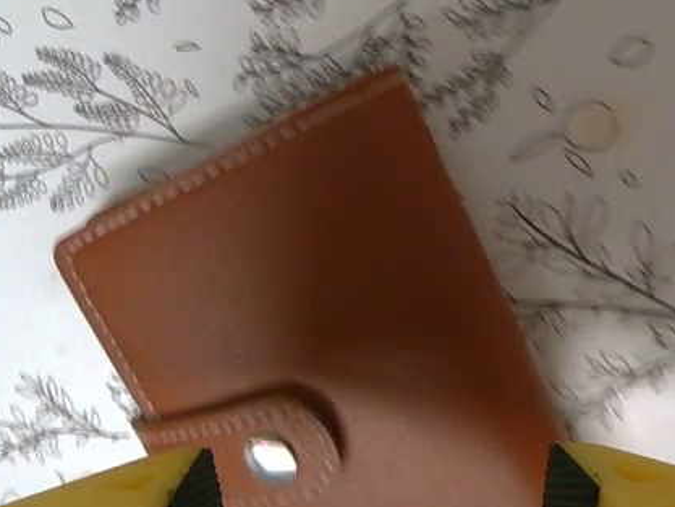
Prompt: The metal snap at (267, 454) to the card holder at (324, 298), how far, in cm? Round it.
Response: 3

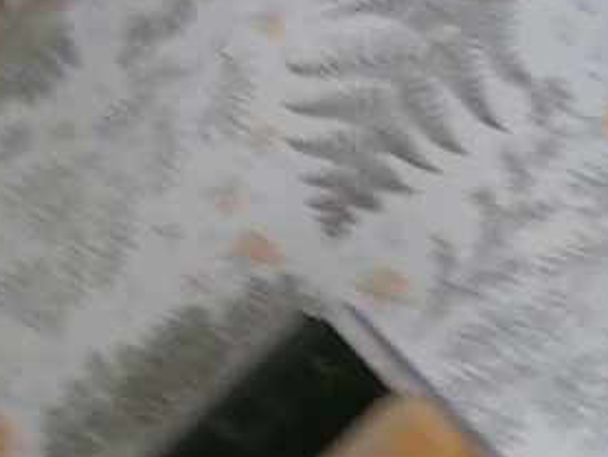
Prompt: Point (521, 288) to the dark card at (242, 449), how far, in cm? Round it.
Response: 13

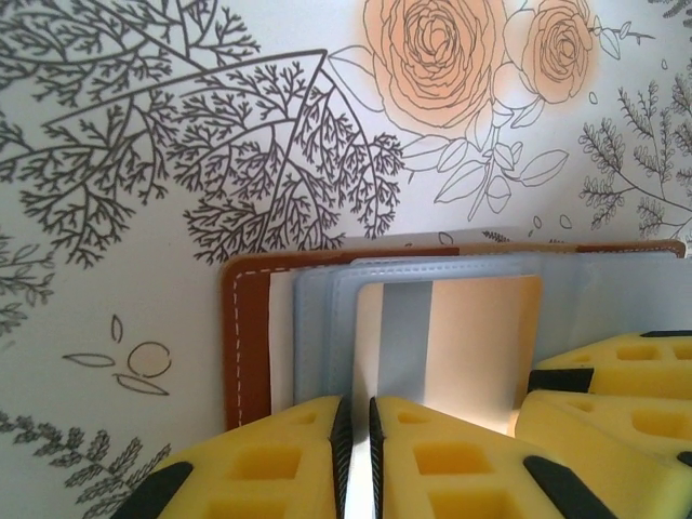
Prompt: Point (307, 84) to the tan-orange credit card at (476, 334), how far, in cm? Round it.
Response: 7

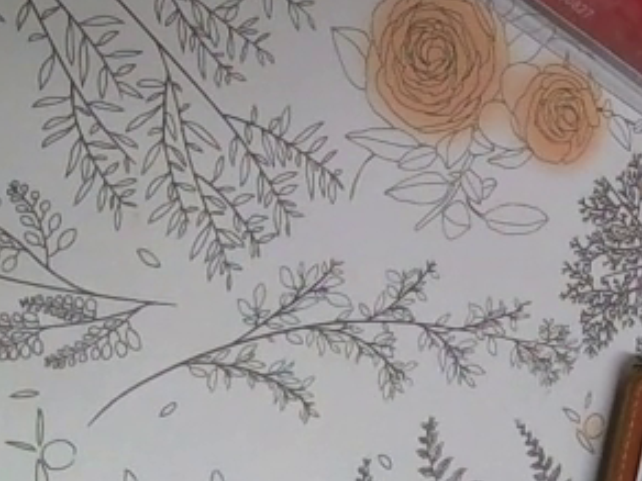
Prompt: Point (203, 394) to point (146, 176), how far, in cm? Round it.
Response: 5

